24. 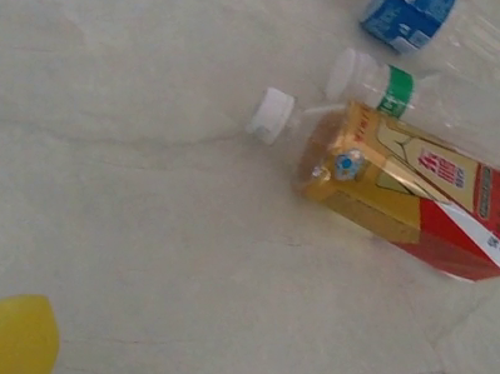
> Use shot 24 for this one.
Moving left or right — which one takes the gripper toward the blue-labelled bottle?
right
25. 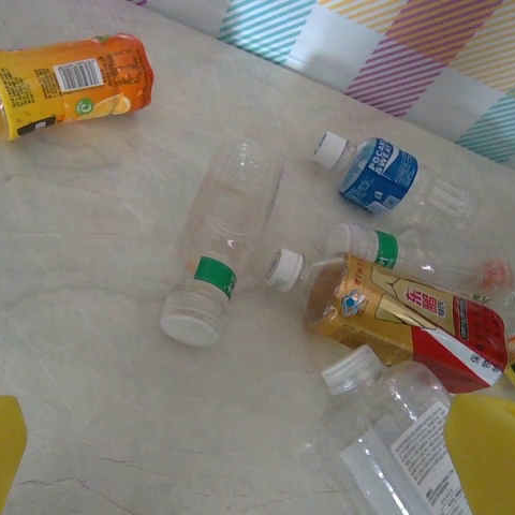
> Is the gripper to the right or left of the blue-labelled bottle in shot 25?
left
